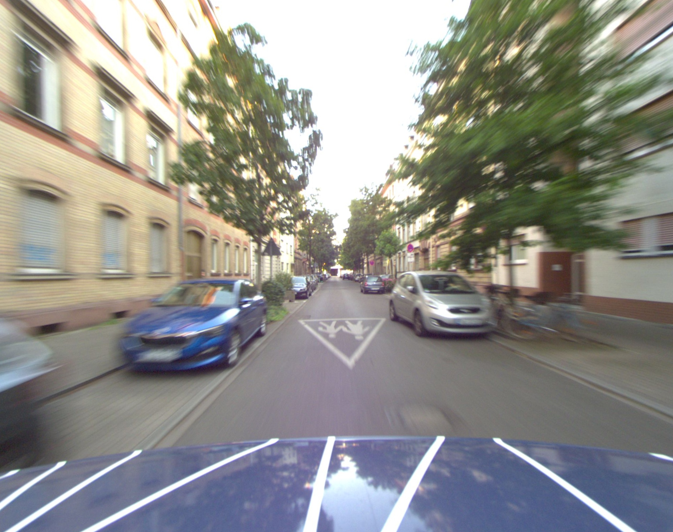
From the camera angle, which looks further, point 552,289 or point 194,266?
point 194,266

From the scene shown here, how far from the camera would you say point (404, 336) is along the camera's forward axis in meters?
8.30

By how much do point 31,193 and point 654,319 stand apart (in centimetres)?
1533

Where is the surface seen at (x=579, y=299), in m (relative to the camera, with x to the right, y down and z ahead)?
(9.69, 1.36, 13.01)

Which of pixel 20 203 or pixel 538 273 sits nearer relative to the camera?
pixel 20 203

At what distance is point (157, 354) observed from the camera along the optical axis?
176 inches

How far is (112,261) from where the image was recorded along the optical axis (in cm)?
972

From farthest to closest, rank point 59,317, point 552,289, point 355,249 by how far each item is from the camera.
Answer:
point 355,249 > point 552,289 > point 59,317

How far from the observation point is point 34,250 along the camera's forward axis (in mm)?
7187

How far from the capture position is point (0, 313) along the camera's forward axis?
6219 millimetres

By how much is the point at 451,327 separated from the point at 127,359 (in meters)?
5.98

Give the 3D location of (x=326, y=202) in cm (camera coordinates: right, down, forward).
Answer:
(-131, -735, 3817)

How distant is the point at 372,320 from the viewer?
1099 cm

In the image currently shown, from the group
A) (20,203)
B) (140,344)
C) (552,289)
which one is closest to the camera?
(140,344)

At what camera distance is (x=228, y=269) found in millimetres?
20179

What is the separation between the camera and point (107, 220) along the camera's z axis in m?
9.58

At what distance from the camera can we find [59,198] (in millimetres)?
7649

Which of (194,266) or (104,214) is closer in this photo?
(104,214)

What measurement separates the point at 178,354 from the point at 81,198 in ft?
21.8

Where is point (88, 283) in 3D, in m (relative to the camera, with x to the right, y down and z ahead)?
(-6.63, 0.47, 8.49)

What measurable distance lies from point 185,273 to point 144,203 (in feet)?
12.8

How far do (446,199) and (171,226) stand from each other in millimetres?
10516

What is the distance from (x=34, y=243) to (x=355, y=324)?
8360 mm
